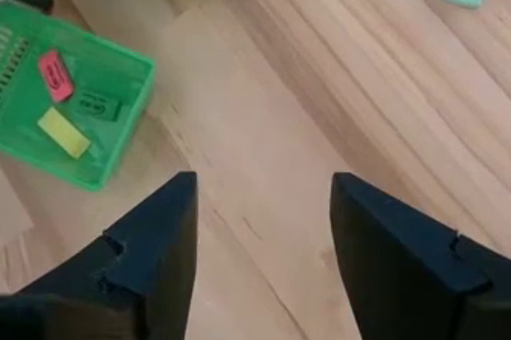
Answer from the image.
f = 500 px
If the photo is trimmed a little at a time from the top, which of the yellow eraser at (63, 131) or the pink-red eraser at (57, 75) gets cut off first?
the pink-red eraser
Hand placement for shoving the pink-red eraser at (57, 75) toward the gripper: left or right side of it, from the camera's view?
left
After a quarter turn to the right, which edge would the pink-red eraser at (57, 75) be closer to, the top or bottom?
top
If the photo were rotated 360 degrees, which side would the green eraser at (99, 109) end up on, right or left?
left
